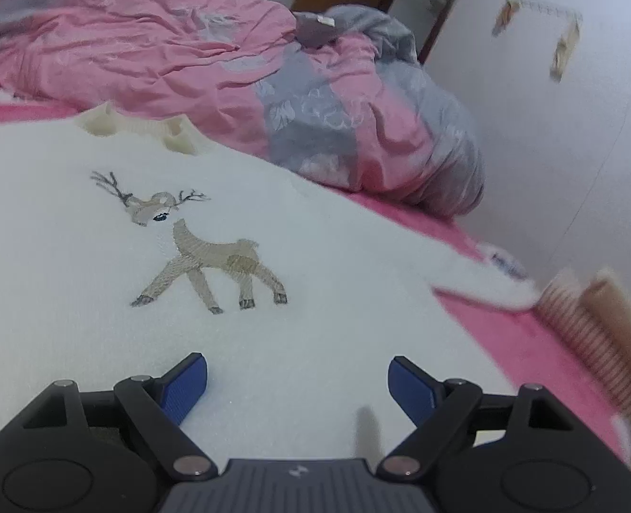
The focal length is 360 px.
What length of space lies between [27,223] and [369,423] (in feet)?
0.73

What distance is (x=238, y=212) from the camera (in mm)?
301

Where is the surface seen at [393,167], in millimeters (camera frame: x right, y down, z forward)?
(137, -156, 598)

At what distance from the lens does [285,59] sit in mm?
622

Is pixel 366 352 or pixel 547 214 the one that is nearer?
pixel 366 352

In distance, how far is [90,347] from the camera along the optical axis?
0.399 feet

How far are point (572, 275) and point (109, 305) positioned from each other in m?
0.65

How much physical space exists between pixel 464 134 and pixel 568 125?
1.06 metres

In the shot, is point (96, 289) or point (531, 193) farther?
point (531, 193)

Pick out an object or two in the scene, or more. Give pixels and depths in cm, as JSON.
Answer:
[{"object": "white sweater", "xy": [56, 249], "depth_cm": 15.8}, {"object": "white wall", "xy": [579, 154], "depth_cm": 116.5}, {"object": "embroidered deer", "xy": [199, 249], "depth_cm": 22.7}, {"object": "pink bed sheet", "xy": [527, 339], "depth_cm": 38.4}]

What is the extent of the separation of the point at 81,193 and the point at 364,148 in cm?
42.0

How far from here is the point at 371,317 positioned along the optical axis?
0.24m

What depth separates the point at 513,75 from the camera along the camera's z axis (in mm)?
1418

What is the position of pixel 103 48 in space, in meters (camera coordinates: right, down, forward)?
(-0.342, -0.354, 0.434)

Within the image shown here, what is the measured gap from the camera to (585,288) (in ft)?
1.46

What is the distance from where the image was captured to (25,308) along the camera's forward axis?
11.6 cm

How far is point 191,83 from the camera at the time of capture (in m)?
0.43

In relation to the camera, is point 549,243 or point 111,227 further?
point 549,243
